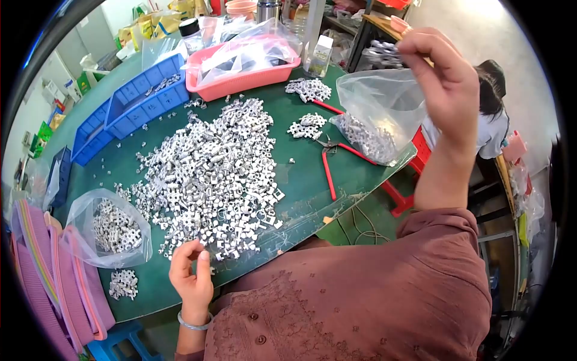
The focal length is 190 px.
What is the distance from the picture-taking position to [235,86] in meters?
0.435

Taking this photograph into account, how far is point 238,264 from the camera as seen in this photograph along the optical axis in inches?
12.29

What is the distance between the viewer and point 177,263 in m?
0.217

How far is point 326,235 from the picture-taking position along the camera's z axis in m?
1.057

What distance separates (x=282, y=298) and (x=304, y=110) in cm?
41.2

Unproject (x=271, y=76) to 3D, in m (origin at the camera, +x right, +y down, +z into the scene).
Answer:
(-0.029, -0.275, 0.433)

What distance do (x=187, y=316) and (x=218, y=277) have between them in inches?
4.09

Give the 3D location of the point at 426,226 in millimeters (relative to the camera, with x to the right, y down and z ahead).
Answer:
(206, 66, 197)

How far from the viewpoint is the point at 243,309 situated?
200 mm

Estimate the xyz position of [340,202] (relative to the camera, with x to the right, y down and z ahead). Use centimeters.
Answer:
(12.0, 4.4, 36.3)

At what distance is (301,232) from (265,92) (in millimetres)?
364

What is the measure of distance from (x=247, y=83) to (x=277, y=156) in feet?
0.728

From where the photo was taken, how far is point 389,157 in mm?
353

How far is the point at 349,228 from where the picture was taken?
1049 mm

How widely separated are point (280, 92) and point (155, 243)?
1.586 feet

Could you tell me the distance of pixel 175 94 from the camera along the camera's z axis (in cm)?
40.5

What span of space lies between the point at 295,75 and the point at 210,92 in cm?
26.1

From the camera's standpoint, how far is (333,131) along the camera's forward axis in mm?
425
